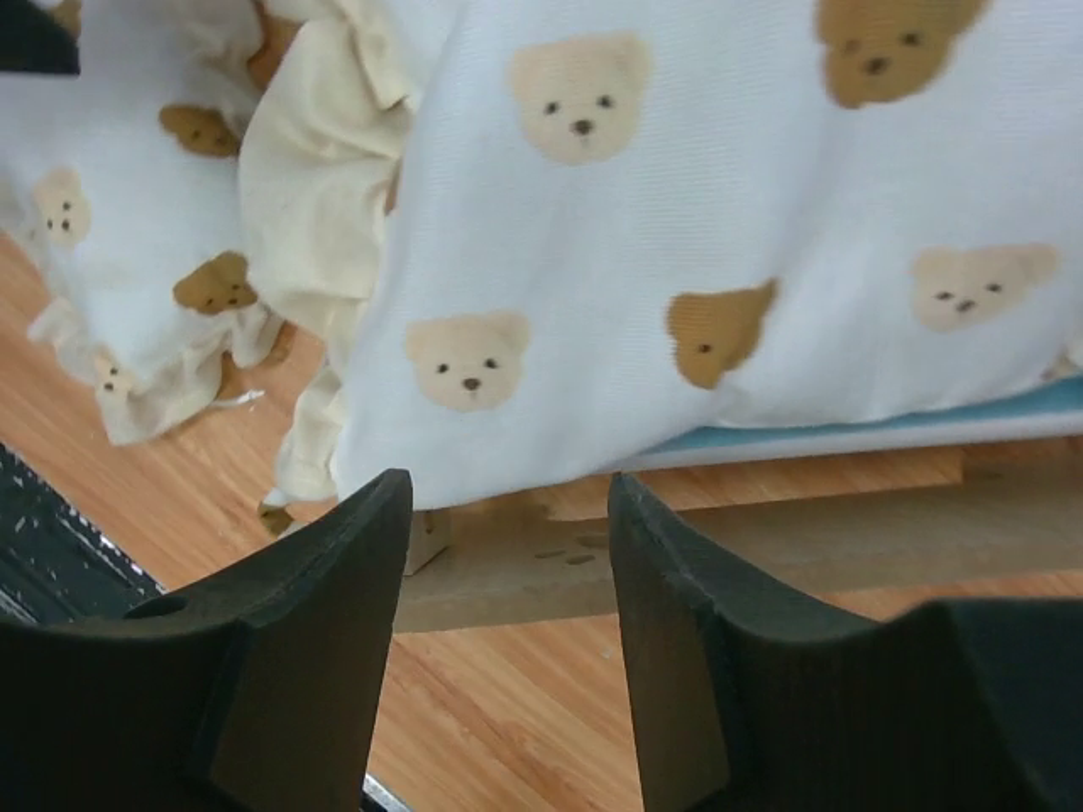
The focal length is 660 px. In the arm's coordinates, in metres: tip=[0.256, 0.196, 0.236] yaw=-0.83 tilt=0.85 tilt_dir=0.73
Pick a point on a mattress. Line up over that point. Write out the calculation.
Mattress: pixel (948, 425)
Spot straight below the gripper: (513, 456)
Error right in the picture ~ 0.145 m
Error up in the picture ~ 0.011 m
Picture right, in the arm's axes = (cos(yaw), sin(yaw)) = (cos(-0.83), sin(-0.83)) = (0.675, -0.738)
Picture up, in the arm's axes = (-sin(yaw), cos(yaw)) = (0.738, 0.675)
Move = error right * picture right + error up * picture up = 0.145 * (0.675, -0.738) + 0.011 * (0.738, 0.675) = (0.106, -0.100) m
Target = tip + move = (0.256, 0.196) + (0.106, -0.100) = (0.362, 0.096) m
Distance to move = sqrt(0.106**2 + (-0.100)**2) = 0.146 m
Lined up before moving (within 0.02 m)? 0.146 >= 0.02, so no
